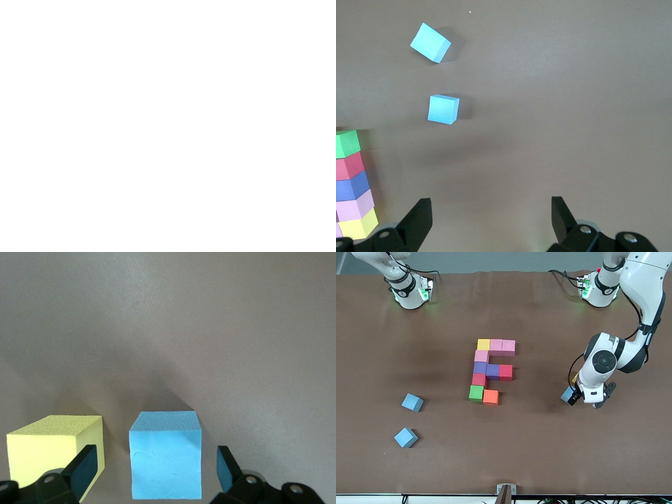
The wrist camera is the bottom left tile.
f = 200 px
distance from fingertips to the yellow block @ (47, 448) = 4 inches.
